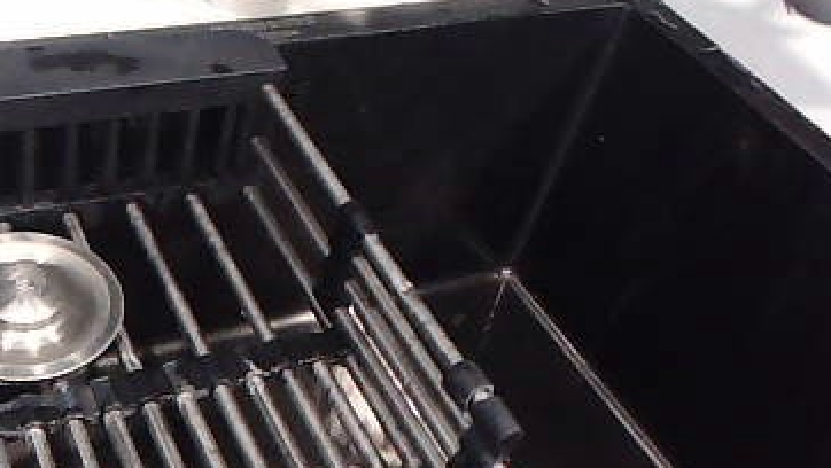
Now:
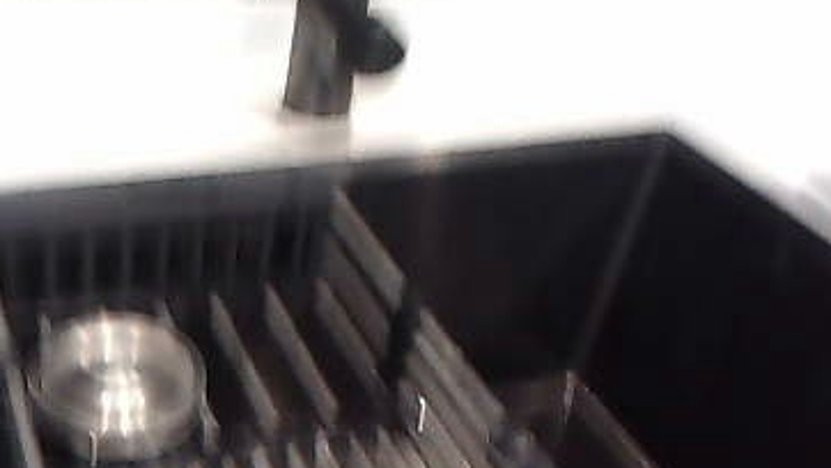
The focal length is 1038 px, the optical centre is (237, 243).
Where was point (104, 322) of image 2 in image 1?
[7, 248]
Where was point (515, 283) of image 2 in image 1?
[454, 178]
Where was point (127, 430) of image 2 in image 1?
[34, 372]
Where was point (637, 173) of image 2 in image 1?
[589, 60]
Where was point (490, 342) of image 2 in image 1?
[424, 240]
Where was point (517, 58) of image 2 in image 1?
out of view
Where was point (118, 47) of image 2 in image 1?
out of view
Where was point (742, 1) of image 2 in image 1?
out of view
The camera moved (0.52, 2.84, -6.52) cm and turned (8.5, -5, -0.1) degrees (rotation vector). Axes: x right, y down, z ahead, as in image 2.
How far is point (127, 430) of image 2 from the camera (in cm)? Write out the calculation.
In image 1: (34, 372)
Lens distortion: small
With the camera's turn undone = (34, 372) rotated by (-8.5, 5, 0.1) degrees = (122, 529)
Disparity in y = 529 − 430 = 99 px
Pixels from centre = 529 − 243 = 286 px
Depth = (focal length × move down − pixels from centre × move ahead) ÷ disparity = (1038 × 2.84 − 286 × (-6.52)) ÷ 99 = (2947.92 − (-1864.72)) ÷ 99 = 4812.64 ÷ 99 = 48.6 cm
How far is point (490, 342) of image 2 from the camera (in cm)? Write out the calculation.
In image 1: (424, 240)
Lens distortion: small
With the camera's turn undone = (424, 240) rotated by (-8.5, 5, 0.1) degrees = (522, 397)
Disparity in y = 397 − 342 = 55 px
Pixels from centre = 397 − 243 = 154 px
Depth = (focal length × move down − pixels from centre × move ahead) ÷ disparity = (1038 × 2.84 − 154 × (-6.52)) ÷ 55 = (2947.92 − (-1004.08)) ÷ 55 = 3952 ÷ 55 = 71.9 cm
